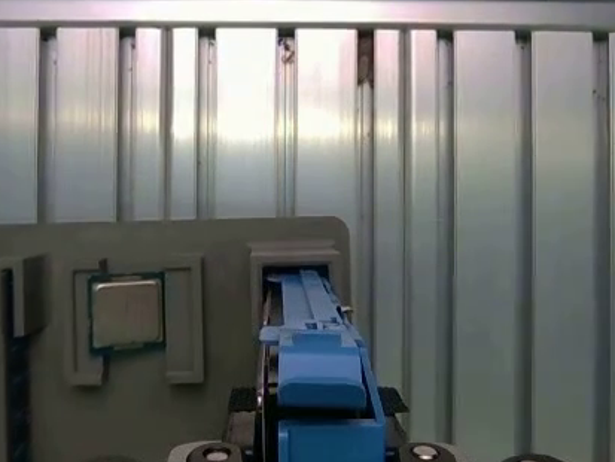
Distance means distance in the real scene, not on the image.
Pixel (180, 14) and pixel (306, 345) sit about 0.210 m from each other.
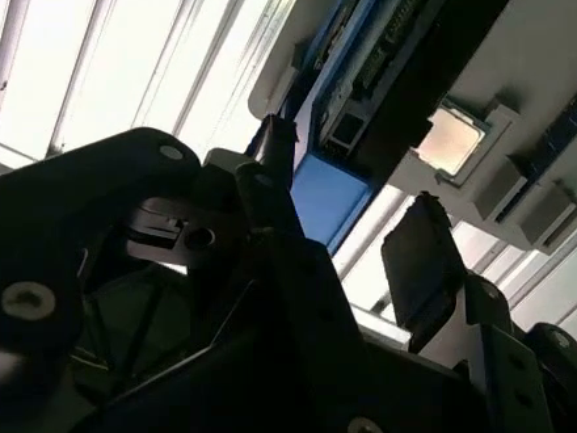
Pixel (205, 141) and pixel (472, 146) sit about 0.156 m from each other.
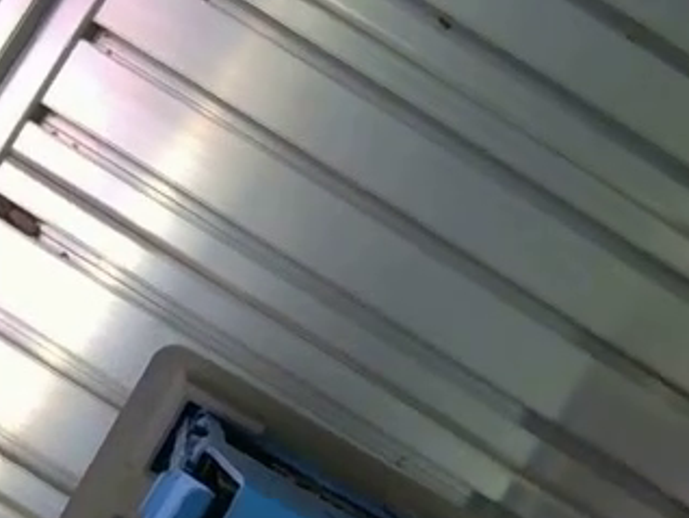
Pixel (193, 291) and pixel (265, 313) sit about 0.030 m from each other.
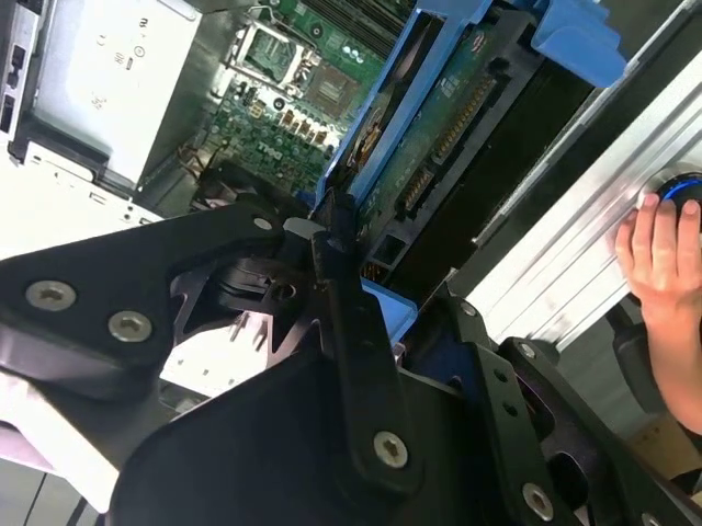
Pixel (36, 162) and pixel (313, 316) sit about 0.299 m from each other.
